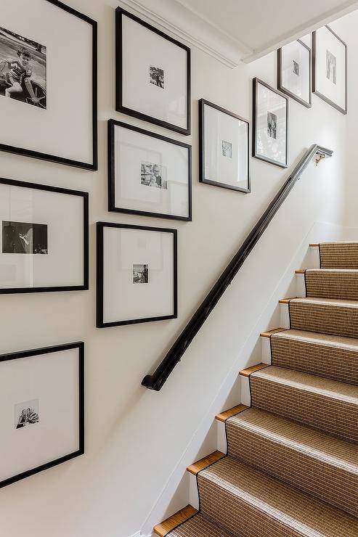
- Which lies at the greater depth: the spot at pixel <332, 376> or the thin black frame near <121, 75>?
- the spot at pixel <332, 376>
- Which lies at the greater depth: the spot at pixel <59, 288> or the wooden stair tread near <175, 520>?
- the wooden stair tread near <175, 520>
- Need depth of the spot at pixel <70, 223> from the camera. A rough figure will do.
- approx. 133cm
- In three-dimensional space, how far apart are the thin black frame near <121, 75> and the wooden stair tread near <175, 520>? A rough figure will do.
- approx. 150cm
- Distance, the spot at pixel <332, 376> to the spot at pixel <105, 51>? A rough figure will do.
- approx. 140cm
